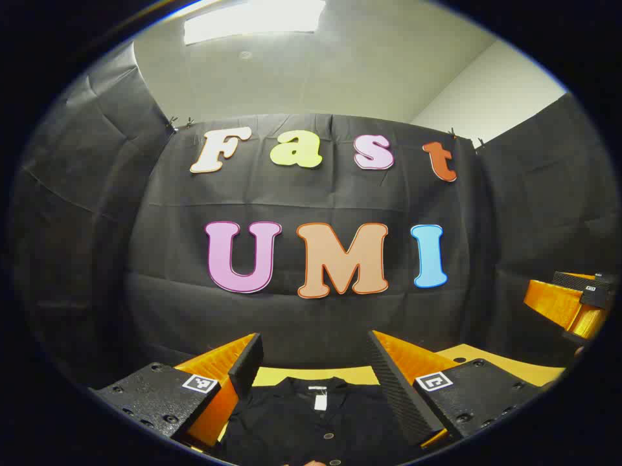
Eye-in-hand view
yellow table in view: yes
